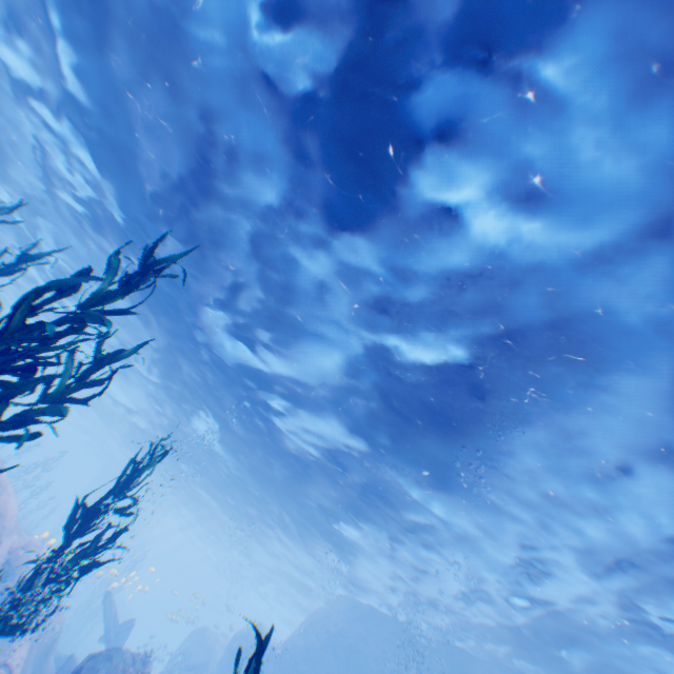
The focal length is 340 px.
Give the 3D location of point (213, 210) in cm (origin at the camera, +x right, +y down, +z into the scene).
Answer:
(-366, -375, 996)

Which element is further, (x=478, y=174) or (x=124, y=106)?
(x=124, y=106)

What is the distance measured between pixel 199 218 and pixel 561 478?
41.3ft

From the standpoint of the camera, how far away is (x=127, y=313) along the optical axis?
4.90 meters

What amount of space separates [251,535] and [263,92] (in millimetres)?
33064

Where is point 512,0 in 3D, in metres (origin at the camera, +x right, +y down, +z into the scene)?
(2.41, -4.63, 4.64)

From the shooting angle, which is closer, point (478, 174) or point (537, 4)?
point (537, 4)

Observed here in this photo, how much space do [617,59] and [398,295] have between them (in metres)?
5.10

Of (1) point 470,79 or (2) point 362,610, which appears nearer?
(1) point 470,79

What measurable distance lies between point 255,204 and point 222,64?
9.64 feet

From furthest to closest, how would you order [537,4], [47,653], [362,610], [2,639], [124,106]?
[362,610] → [47,653] → [2,639] → [124,106] → [537,4]

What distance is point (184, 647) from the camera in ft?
82.8

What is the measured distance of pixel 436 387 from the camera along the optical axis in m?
9.19

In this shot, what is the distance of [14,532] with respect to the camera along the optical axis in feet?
43.4

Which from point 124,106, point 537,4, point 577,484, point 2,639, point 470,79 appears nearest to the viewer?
point 537,4

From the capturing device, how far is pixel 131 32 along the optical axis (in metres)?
8.10

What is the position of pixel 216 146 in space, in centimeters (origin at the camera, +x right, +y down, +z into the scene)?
(-309, -487, 864)

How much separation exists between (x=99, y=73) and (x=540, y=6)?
10.9 m

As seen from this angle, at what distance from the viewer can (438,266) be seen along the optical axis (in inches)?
287

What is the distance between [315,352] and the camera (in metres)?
11.1

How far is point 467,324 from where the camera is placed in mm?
7688

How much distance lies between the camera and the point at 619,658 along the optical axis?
38.0ft

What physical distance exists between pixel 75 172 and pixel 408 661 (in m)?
29.8
